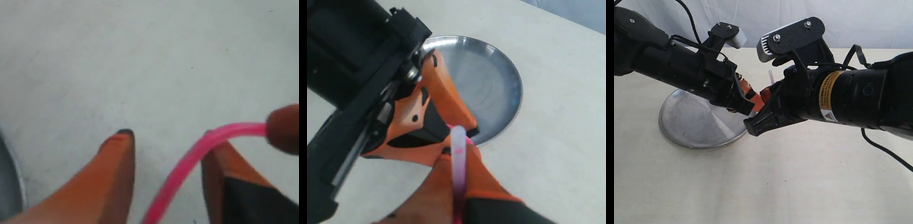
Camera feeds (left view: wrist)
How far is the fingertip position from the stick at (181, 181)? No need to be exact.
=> 6 inches
